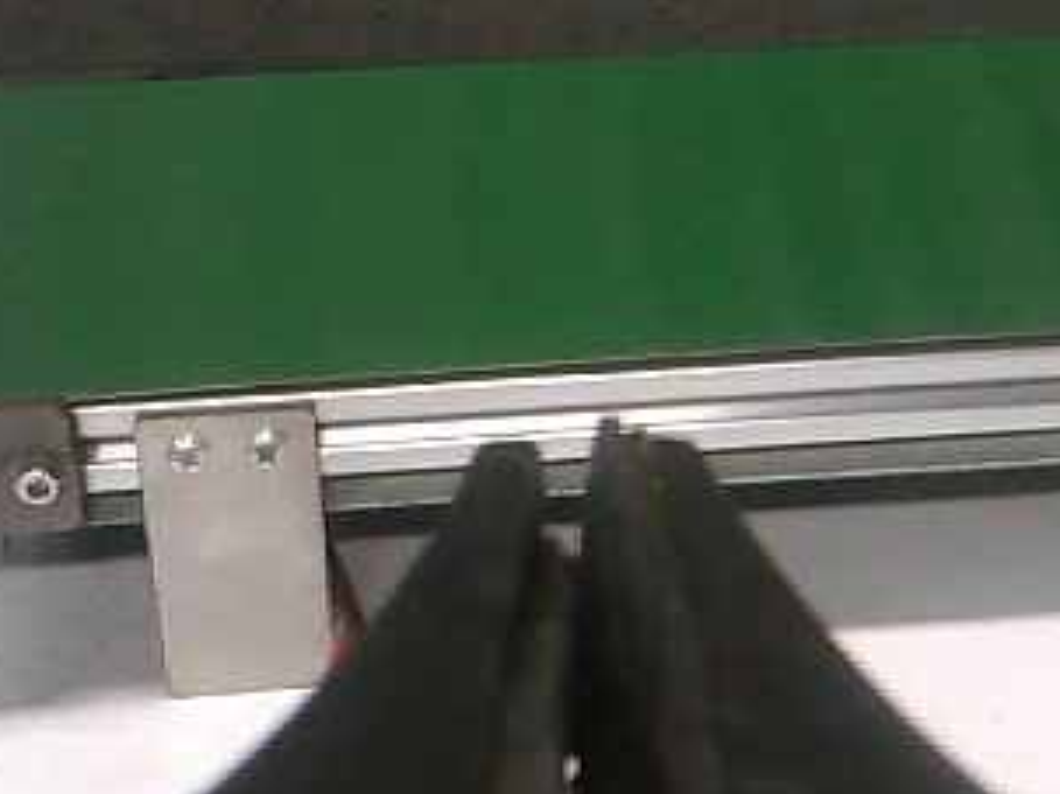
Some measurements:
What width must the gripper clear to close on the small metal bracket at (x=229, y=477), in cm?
3.3cm, roughly.
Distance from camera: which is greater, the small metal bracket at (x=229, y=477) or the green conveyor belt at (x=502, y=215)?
The green conveyor belt is farther.
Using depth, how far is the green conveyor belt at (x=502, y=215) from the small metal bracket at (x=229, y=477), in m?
roughly 0.091m
